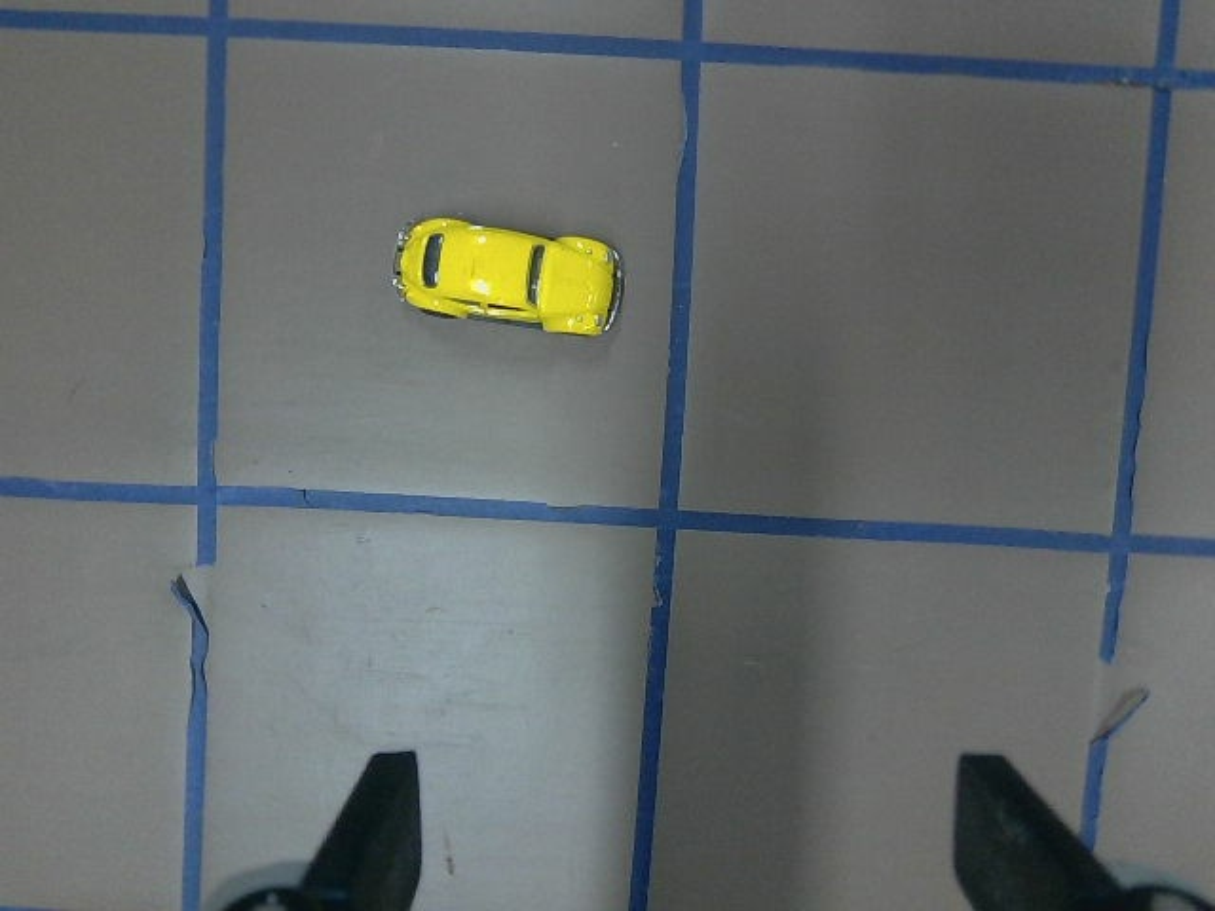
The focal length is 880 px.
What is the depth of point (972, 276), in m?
0.457
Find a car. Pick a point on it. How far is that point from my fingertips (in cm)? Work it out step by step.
Where the fingertips would meet: at (680, 773), depth: about 16.0 cm
Car: at (462, 270), depth: about 42.8 cm
Forward = object depth - fingertip depth = 42.8 - 16.0 = 26.8 cm
Right of the fingertips: about -8.7 cm
Down from the fingertips: about -14.8 cm
Distance = sqrt(forward^2 + right^2 + down^2) = sqrt(26.8^2 + (-8.7)^2 + (-14.8)^2) = 31.8 cm
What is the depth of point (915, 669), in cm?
47.1
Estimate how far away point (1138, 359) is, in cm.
46.1
